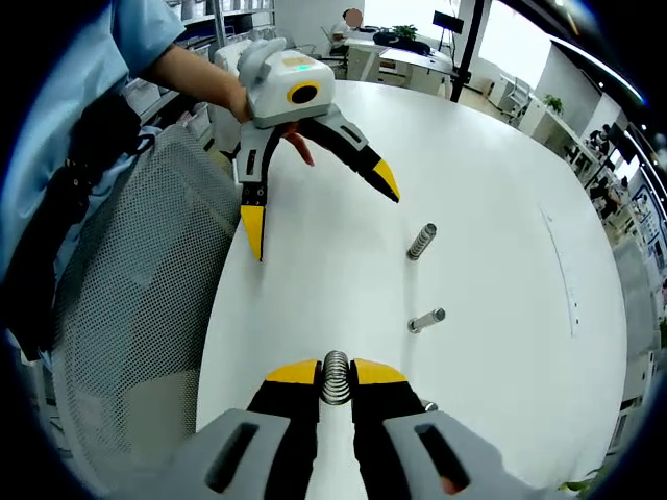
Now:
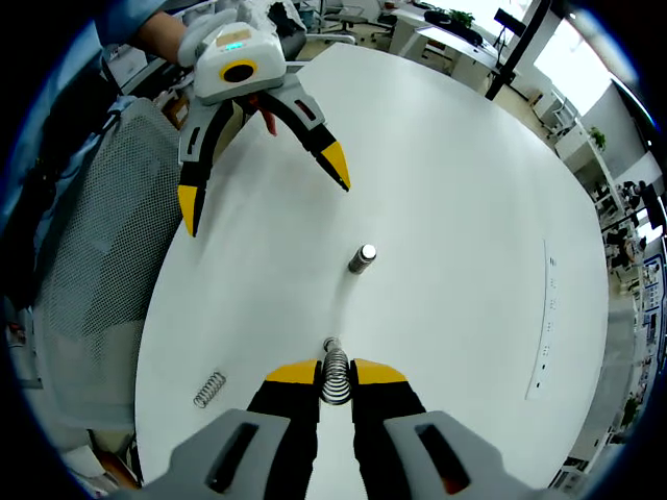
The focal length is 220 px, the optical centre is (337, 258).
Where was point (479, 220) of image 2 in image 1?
[485, 200]
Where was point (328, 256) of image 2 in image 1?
[388, 252]
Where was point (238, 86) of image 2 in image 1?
[300, 109]
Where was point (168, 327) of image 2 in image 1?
[240, 360]
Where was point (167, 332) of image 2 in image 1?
[239, 366]
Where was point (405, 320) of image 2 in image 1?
[464, 287]
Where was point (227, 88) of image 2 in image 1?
[291, 109]
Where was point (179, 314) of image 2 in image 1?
[253, 341]
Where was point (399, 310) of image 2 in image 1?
[457, 281]
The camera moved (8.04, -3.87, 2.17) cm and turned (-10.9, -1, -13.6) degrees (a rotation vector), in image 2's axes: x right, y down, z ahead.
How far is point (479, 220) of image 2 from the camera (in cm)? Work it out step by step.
Same point in image 1: (485, 200)
Lens distortion: too large to triangulate
Estimated depth ≈ 26.8 cm
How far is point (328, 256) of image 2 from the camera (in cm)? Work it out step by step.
Same point in image 1: (388, 252)
Lens distortion: small
Without the rotation = (388, 252) rotated by (10.9, 1, 13.6) degrees = (398, 223)
Parallax in x = 398 - 328 = 70 px
Pixels from centre = 398 - 337 = 61 px
Depth = (focal length * move right - pixels from centre * move ahead) / parallax = (220 * 8.04 - 61 * 2.17) / 70 = (1768.8 - 132.37) / 70 = 1636.43 / 70 = 23.4 cm
